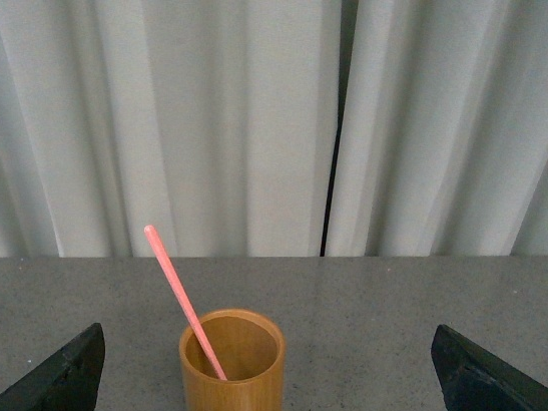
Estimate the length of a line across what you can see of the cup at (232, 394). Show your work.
Actual size ≈ 7.4 cm
Opposite edges: (185, 394), (282, 394)
Size in pixels = 282 - 185 = 97 px
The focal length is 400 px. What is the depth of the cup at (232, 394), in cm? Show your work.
Depth = focal length * actual size / size in pixels = 400 * 7.4 / 97 = 30.5 cm
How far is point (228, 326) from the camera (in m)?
0.35
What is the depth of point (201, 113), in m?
0.56
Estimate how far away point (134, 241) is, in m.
0.68
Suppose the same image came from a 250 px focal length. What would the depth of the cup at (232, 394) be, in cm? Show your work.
Depth = focal length * actual size / size in pixels = 250 * 7.4 / 97 = 19.1 cm
